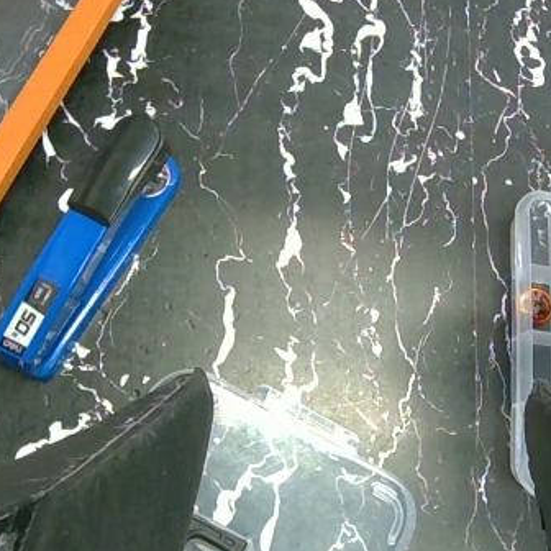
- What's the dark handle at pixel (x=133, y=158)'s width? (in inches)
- About 1.1 in.
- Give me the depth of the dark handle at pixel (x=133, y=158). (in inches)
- About 13.3 in.
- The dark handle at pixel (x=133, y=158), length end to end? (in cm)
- About 6.1 cm.
